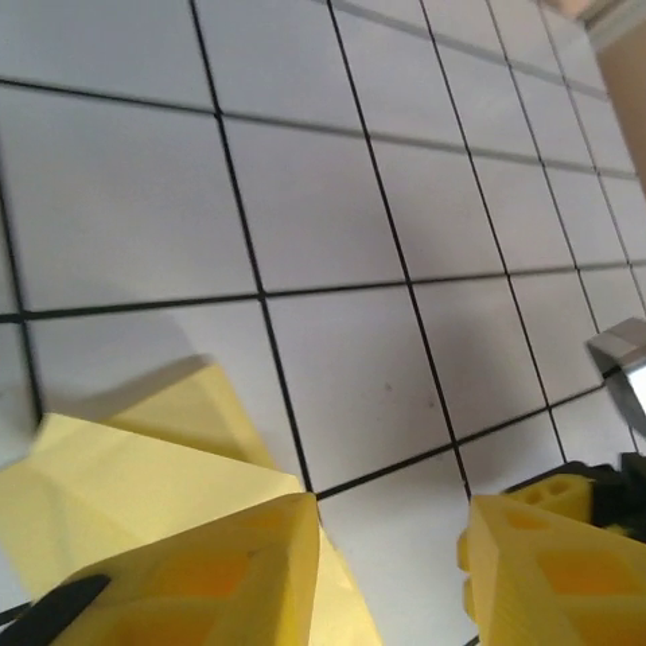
gripper has to go right for the paper located at column 97, row 491? (yes/no) No
tcp to the paper located at column 97, row 491 along the approach axis, how far 7.3 cm
